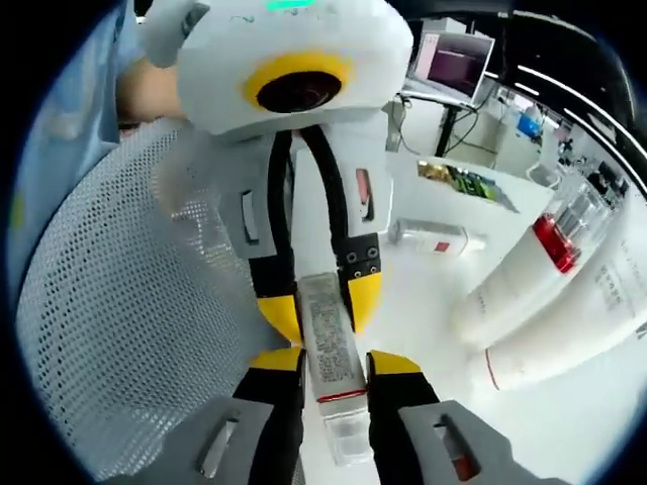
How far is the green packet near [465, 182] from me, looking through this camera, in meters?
0.341 meters
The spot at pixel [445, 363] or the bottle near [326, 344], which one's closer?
the bottle near [326, 344]
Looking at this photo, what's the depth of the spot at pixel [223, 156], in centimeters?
8.2 centimeters
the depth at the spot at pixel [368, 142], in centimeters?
9.2 centimeters
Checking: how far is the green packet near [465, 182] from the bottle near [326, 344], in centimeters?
38.8 centimeters
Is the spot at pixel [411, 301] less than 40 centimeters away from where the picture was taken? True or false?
true
